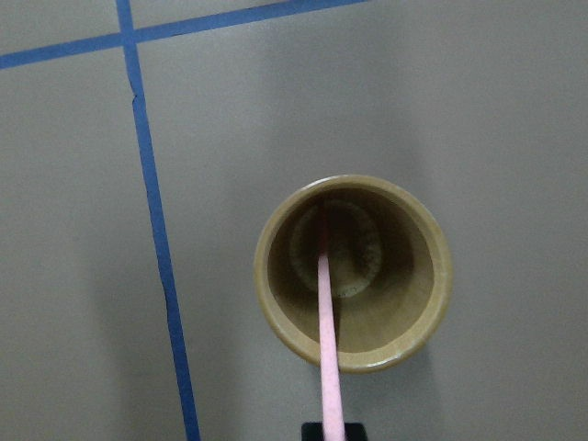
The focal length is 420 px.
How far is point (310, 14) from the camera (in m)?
0.30
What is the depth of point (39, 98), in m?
0.31
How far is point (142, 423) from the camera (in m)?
0.32
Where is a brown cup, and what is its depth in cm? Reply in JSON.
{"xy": [389, 252], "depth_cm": 25.5}
